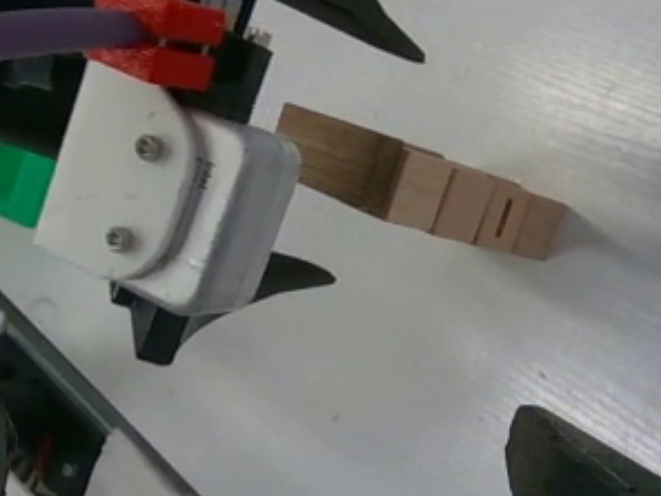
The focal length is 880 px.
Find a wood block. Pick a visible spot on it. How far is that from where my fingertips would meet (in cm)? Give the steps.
Where the fingertips would meet: pixel (255, 420), depth ≈ 14.9 cm
Wood block: pixel (470, 187), depth ≈ 37.1 cm
Forward = object depth - fingertip depth = 37.1 - 14.9 = 22.2 cm
Right of the fingertips ≈ 8.3 cm
Down from the fingertips ≈ -7.1 cm
Straight-line distance = sqrt(forward^2 + right^2 + down^2) = sqrt(22.2^2 + 8.3^2 + (-7.1)^2) = 24.7 cm
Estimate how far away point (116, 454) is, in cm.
67.0
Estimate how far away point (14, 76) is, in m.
0.24
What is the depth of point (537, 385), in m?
0.43
